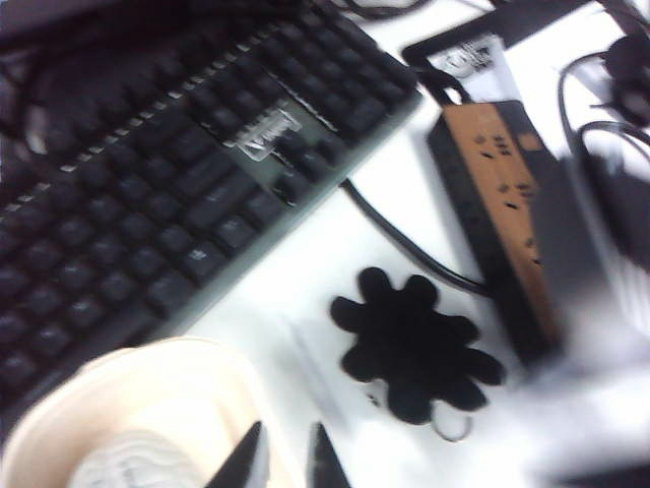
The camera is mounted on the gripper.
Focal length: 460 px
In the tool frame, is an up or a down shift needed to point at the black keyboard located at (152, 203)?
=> To aim directly at the black keyboard located at (152, 203), the end effector must shift, in its own frame, down.
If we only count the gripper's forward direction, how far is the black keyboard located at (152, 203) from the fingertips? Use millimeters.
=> 174 millimeters forward.
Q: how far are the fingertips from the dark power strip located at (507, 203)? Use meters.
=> approx 0.255 meters
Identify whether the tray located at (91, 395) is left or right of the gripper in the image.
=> Pretty sure it's left.
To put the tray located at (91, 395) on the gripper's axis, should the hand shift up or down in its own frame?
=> In the gripper's own frame, pointing straight at the tray located at (91, 395) requires the gripper to move down.
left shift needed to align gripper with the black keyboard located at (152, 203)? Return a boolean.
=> True
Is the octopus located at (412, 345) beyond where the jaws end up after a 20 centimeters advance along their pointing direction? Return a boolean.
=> False
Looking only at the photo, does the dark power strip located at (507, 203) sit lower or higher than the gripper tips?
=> In the photo, the dark power strip located at (507, 203) appears higher than the gripper tips.
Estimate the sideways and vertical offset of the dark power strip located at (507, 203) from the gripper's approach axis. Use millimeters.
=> Move 123 millimeters to the right and 46 millimeters down.
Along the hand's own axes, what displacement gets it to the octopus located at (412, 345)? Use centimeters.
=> In gripper coordinates, the offset from the fingertips to the octopus located at (412, 345) is 4.9 centimeters to the right, 8.2 centimeters down and 12.0 centimeters forward.
